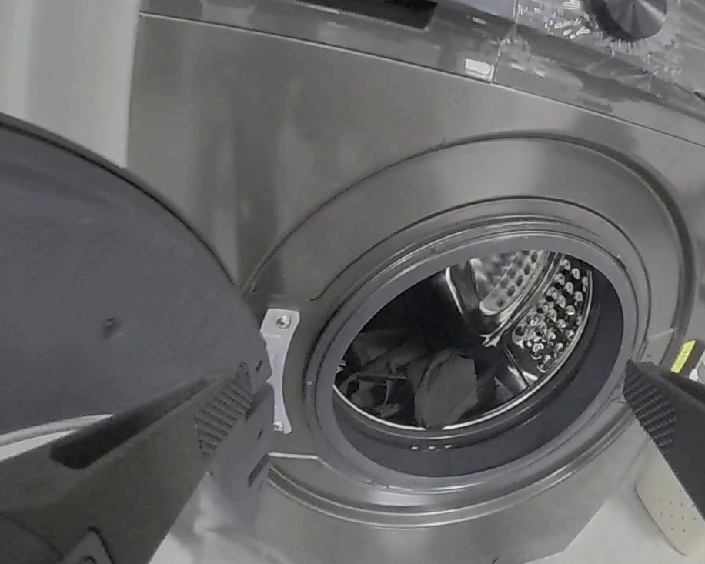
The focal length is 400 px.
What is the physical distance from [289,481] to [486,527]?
28.0 centimetres

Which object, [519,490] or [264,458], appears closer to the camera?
[264,458]

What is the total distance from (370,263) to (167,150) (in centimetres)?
15.0

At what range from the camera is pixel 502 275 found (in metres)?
0.653

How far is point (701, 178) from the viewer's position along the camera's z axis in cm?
25.1

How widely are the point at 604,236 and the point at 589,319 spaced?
154 millimetres

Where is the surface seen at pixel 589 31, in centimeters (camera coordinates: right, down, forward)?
(14.4, -14.9, 18.2)

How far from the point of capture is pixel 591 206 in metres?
0.269

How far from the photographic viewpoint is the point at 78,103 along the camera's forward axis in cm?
55.4

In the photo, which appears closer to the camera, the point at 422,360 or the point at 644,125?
the point at 644,125

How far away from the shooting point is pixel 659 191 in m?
0.260

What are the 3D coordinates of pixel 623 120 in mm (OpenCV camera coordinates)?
(188, -105, 220)

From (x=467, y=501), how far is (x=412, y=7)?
514 mm

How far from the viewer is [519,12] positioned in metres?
0.176

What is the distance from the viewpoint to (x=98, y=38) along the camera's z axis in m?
0.506

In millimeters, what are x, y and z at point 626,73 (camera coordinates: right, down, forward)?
(181, -131, 199)

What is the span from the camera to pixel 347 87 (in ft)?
0.679

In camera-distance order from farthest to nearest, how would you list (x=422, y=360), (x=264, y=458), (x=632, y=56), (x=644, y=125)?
(x=422, y=360)
(x=264, y=458)
(x=644, y=125)
(x=632, y=56)

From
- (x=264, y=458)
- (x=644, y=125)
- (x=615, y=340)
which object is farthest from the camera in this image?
(x=615, y=340)

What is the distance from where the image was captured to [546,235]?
0.270 m

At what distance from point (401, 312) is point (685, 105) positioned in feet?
1.660

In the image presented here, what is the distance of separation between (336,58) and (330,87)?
0.017 m

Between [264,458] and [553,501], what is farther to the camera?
[553,501]
